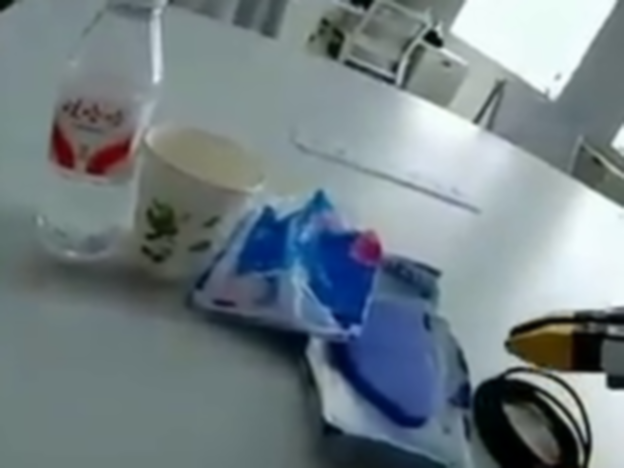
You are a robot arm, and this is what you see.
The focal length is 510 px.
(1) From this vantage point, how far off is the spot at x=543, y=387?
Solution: 15.4 in.
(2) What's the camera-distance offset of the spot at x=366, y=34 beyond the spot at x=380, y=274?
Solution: 112.9 in.
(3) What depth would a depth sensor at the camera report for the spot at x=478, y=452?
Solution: 11.6 in.
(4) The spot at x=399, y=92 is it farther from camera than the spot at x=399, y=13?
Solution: No.
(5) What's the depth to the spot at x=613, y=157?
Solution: 104.1 in.
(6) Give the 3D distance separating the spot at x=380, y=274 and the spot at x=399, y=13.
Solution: 127.7 in.
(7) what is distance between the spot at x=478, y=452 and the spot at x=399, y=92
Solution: 39.0 in.
